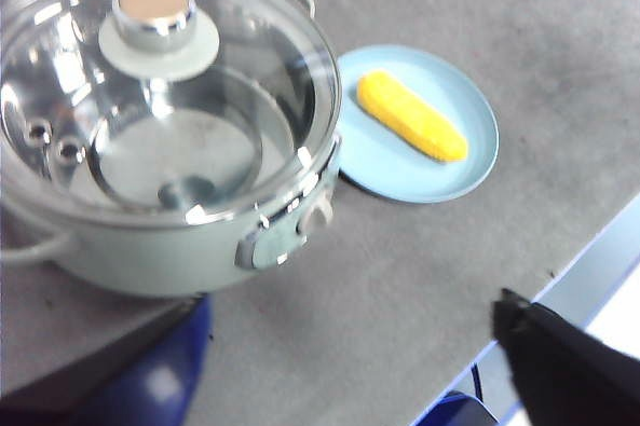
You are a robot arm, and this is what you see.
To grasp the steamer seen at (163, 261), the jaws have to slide left.
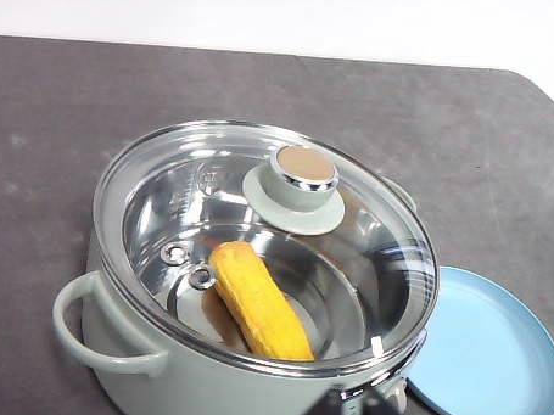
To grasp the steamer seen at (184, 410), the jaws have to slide left.
